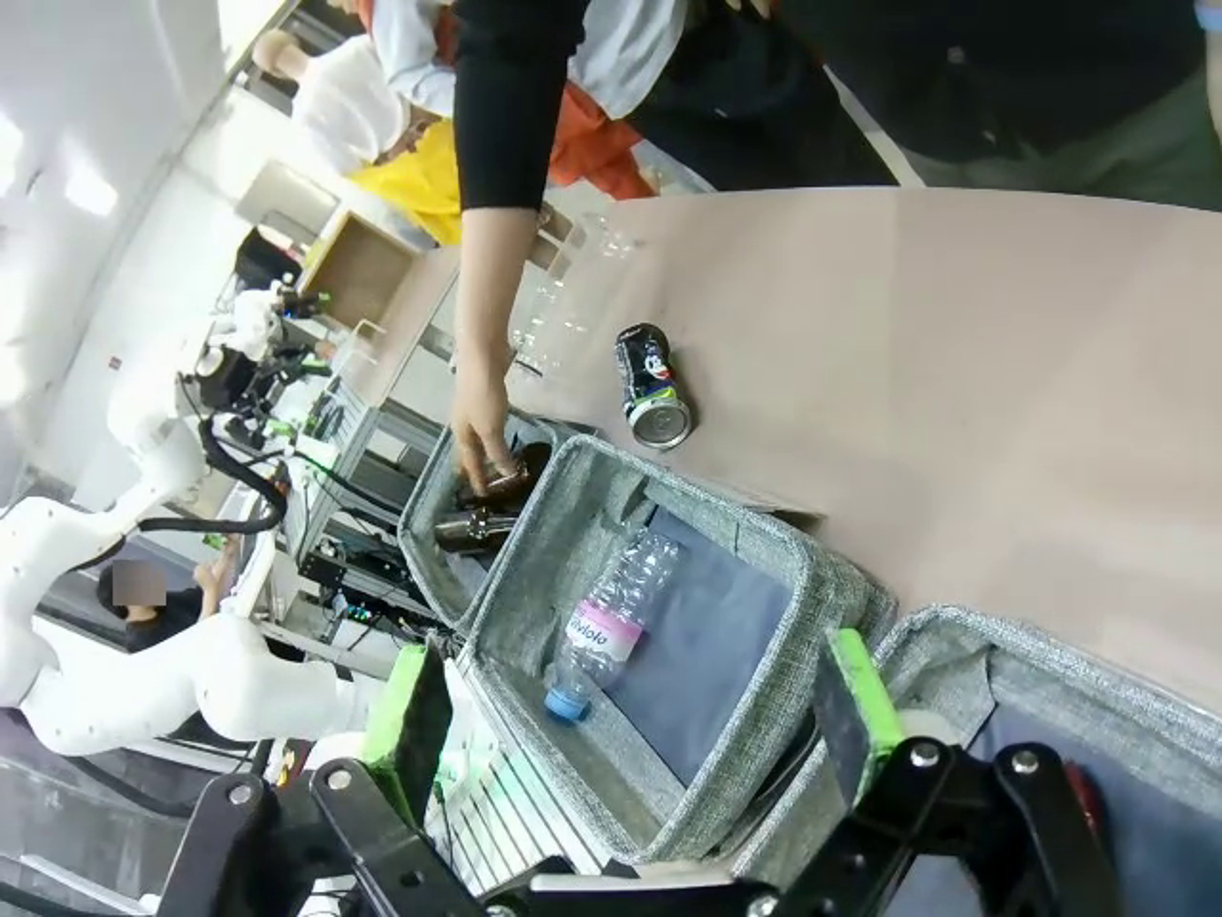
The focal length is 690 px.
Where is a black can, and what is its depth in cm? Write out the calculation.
Position in the image: (655, 383)
Opposite edges: (623, 396), (676, 379)
Span in pixels = sqrt((676 - 623)^2 + (396 - 379)^2) = 56 px
Real span ≈ 5.1 cm
Distance from the camera = focal length * real span / span in pixels = 690 * 5.1 / 56 = 62.8 cm
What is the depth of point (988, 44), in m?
0.379
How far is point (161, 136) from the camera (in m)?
3.349
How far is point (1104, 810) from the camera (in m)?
0.249
